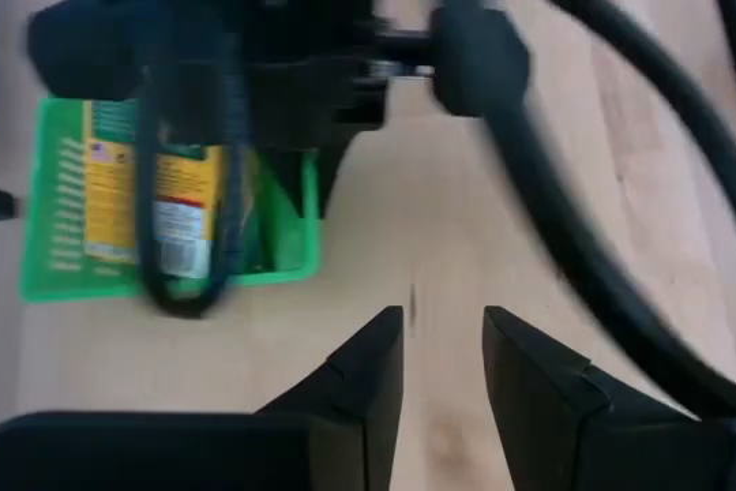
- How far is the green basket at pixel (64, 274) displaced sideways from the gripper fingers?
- 17.6 centimetres to the left
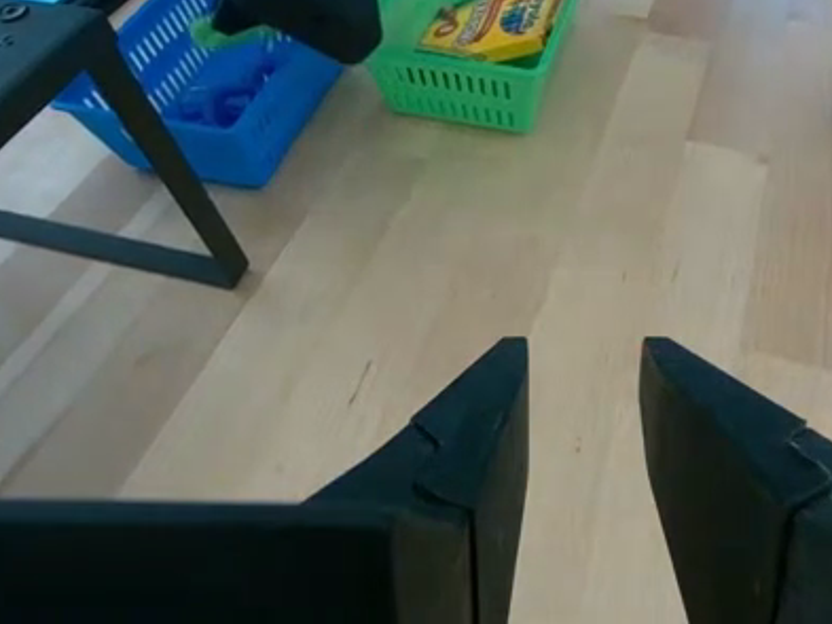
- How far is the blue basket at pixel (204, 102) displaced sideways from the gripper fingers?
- 20.8 centimetres to the left
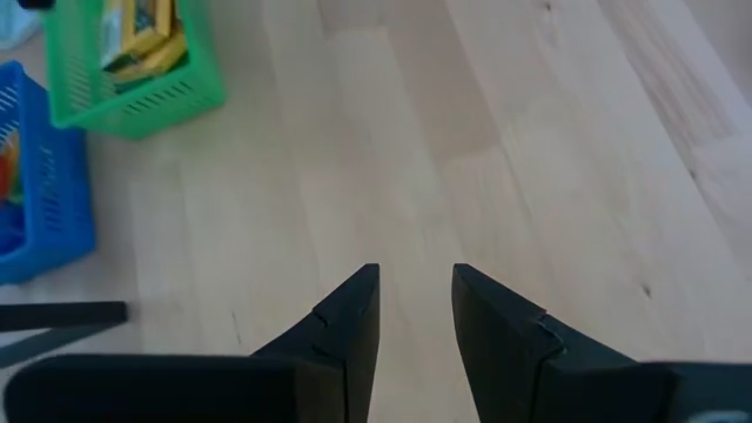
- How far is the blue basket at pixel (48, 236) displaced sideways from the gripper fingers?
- 23.4 centimetres to the left
